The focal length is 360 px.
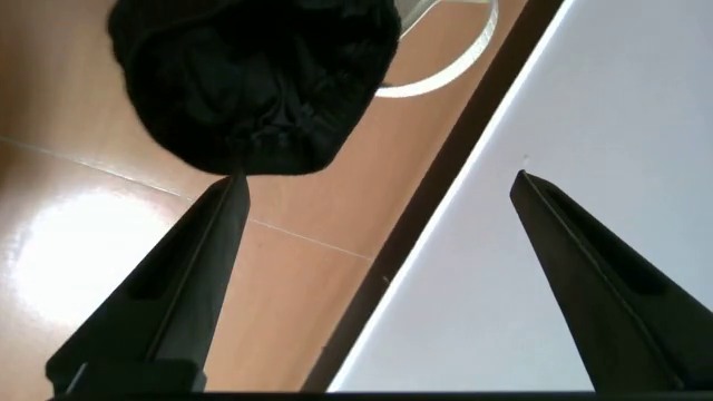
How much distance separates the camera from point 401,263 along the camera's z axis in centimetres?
83.7

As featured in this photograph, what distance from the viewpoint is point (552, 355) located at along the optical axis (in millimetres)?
506

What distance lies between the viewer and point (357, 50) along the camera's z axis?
30.4 cm

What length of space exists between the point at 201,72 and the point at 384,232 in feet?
2.036

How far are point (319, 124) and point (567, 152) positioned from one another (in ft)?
1.521

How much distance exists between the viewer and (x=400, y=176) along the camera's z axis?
2.656 feet

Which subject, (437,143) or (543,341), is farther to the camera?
(437,143)

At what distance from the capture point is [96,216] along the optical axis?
0.624 m

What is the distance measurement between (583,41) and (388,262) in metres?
0.585

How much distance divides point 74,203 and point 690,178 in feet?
2.943

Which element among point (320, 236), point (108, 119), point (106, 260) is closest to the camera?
point (108, 119)

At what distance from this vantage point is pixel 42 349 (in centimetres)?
68.1

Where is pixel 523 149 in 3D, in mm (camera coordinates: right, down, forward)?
(307, -92, 667)

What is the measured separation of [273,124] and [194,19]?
105 millimetres

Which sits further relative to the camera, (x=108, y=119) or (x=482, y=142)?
(x=482, y=142)

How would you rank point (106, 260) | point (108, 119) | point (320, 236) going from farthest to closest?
point (320, 236) > point (106, 260) > point (108, 119)

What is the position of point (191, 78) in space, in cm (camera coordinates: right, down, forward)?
(-13.6, -10.0, 29.8)

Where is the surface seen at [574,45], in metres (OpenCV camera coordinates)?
(0.392, -0.277, 0.648)

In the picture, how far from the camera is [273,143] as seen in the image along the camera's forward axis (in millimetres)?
339

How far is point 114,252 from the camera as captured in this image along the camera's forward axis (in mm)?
657

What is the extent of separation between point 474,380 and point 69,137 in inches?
29.82

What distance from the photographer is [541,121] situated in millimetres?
652

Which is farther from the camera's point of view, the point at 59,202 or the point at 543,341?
the point at 59,202
